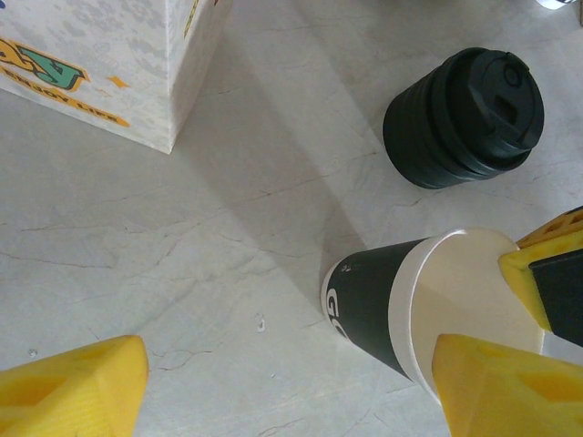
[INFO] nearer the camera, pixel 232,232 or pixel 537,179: pixel 232,232
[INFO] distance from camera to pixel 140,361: 9.0 cm
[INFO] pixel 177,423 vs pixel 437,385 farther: pixel 177,423
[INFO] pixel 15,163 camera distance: 21.4 cm
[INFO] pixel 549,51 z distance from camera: 36.5 cm
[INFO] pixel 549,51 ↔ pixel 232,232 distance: 37.7 cm
